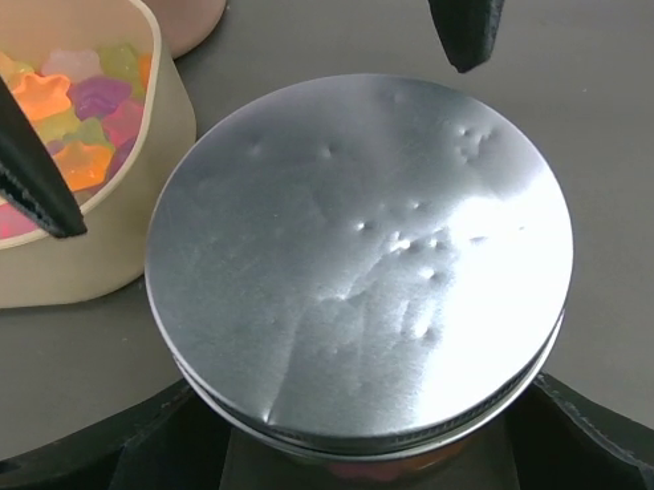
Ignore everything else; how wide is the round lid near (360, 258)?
Best guess: 7.6 centimetres.

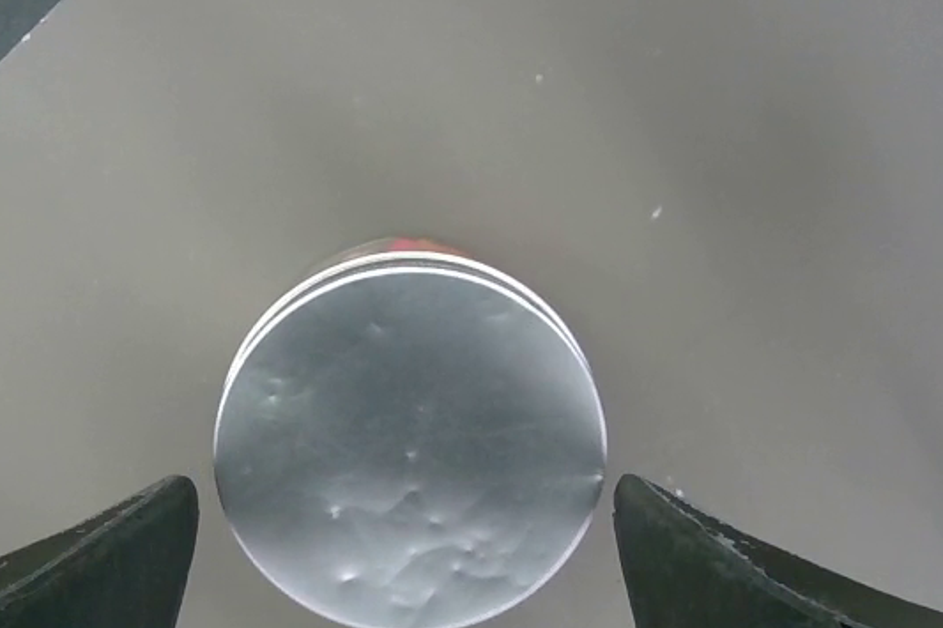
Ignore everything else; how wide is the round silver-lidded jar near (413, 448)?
Best guess: 8.4 centimetres.

